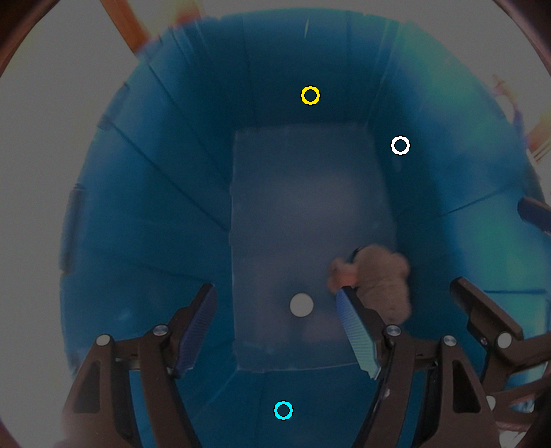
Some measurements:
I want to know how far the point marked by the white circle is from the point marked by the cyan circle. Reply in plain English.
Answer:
A string stretched from the point marked by the white circle to the point marked by the cyan circle would measure 39.4 centimetres.
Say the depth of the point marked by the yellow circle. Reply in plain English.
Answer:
Measured from the camera, the point marked by the yellow circle is 29.5 centimetres away.
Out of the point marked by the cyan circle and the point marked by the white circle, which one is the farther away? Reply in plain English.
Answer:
In terms of distance to the camera, between the point marked by the cyan circle and the point marked by the white circle the larger belongs to the point marked by the white circle.
